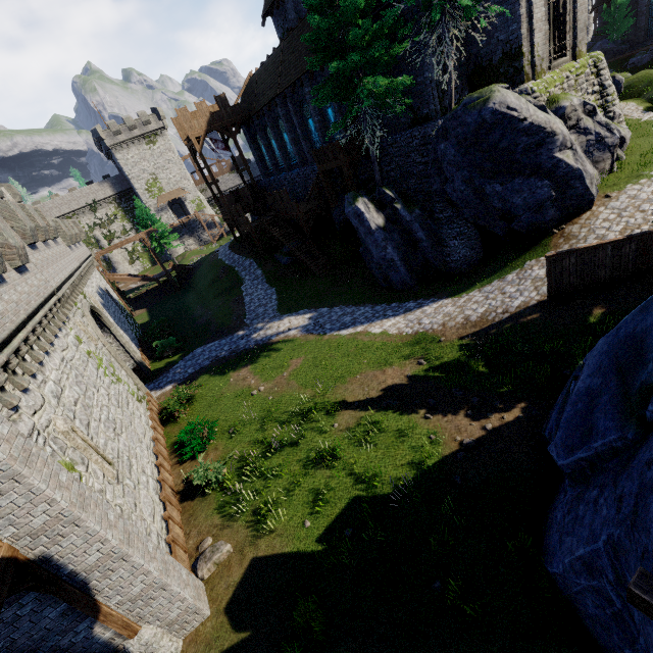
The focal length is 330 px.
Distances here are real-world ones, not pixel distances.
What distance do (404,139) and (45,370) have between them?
20943mm

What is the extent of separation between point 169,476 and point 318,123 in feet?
84.6

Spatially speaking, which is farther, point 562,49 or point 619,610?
point 562,49

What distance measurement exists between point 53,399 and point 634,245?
19.5m

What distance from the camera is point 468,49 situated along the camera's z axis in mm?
17547

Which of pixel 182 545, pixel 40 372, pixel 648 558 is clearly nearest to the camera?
pixel 648 558

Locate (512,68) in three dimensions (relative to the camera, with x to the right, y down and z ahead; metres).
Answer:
(9.38, -12.98, 16.45)

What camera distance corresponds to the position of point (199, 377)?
68.7 feet

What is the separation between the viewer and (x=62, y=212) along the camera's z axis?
55125mm

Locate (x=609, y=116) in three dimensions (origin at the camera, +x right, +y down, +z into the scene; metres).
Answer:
(16.35, -12.11, 18.86)

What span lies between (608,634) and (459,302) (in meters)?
12.8

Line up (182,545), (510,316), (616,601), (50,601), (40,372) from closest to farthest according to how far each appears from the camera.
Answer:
(616,601) < (50,601) < (40,372) < (182,545) < (510,316)

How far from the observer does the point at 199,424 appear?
614 inches

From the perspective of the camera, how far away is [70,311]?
52.5 ft

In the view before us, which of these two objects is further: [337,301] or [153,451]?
[337,301]

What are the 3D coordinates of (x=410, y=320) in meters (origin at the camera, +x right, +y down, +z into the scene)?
(4.48, -0.30, 17.38)

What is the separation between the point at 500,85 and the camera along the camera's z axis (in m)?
14.6

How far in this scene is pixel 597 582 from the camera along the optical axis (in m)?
5.49

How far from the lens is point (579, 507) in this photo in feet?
21.2

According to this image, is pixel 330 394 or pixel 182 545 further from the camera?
pixel 330 394

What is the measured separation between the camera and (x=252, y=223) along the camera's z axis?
33281mm

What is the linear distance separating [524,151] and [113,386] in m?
21.1

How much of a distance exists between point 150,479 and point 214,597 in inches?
198
